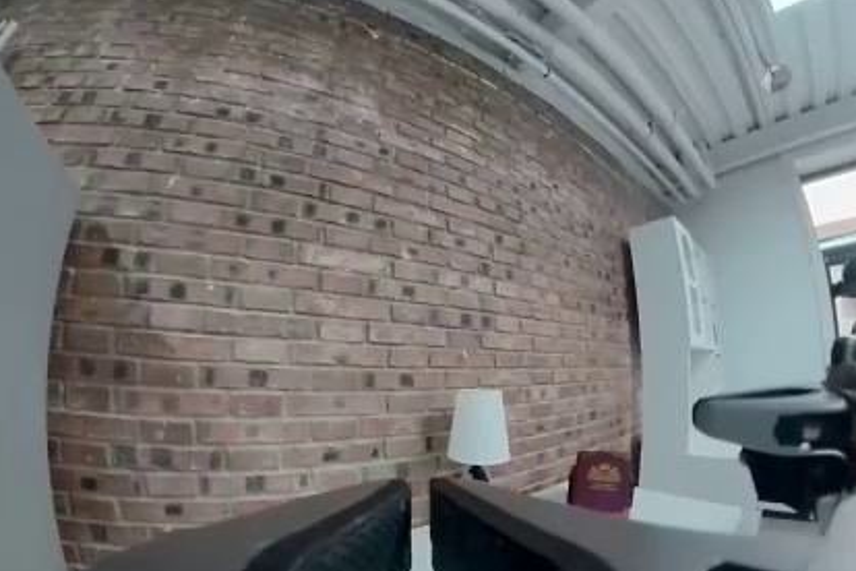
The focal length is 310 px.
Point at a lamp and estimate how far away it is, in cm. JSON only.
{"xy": [478, 439], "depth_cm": 70.6}
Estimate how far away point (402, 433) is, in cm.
78.3
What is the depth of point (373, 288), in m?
0.794
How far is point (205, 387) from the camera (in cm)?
57.7
